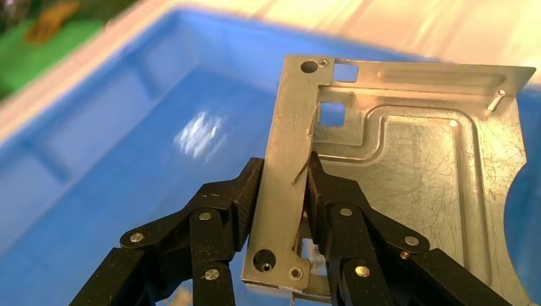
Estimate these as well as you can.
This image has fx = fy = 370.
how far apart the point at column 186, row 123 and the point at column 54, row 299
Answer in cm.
The distance is about 21.0 centimeters.
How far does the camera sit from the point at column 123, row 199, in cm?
About 36.0 centimeters from the camera.
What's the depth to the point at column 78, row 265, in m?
0.324 meters from the camera.
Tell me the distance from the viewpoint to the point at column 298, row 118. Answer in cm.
17.5 centimeters from the camera.
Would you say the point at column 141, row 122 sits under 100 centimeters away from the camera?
yes
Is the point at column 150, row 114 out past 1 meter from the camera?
no
